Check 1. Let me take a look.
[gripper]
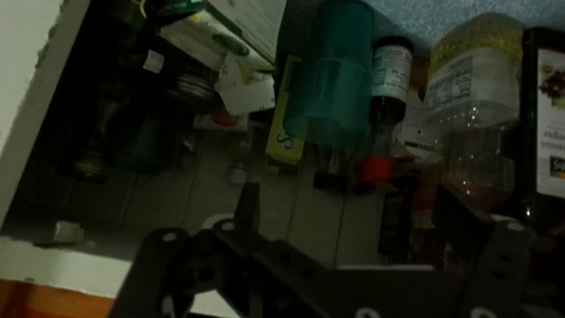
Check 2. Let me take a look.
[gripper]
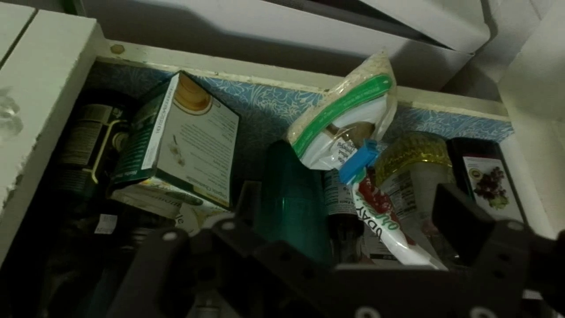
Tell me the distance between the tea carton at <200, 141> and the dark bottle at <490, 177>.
296 mm
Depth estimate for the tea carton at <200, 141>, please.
286 mm
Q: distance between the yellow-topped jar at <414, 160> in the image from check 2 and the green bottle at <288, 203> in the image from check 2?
141 mm
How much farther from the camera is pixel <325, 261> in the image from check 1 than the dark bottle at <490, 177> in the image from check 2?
168 mm
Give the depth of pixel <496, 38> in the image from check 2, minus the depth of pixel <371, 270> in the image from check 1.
306 mm
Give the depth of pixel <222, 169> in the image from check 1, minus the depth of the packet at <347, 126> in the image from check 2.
225 mm
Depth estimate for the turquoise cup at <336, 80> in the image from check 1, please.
307 mm
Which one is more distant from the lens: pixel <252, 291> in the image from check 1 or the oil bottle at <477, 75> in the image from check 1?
the oil bottle at <477, 75> in the image from check 1
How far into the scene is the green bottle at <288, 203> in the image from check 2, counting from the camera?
326 mm
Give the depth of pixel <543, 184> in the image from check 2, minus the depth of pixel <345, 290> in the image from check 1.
192 mm
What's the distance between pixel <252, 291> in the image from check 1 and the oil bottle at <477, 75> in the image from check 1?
299 mm
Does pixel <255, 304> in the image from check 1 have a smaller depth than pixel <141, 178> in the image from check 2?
yes
